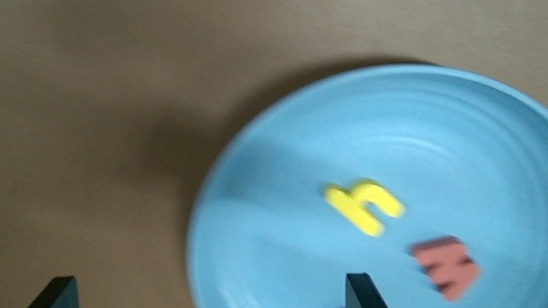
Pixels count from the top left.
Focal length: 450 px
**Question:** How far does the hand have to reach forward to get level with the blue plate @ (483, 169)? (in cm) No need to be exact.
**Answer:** approx. 6 centimeters

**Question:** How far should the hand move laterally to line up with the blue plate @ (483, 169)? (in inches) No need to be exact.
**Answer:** 5 inches to the right

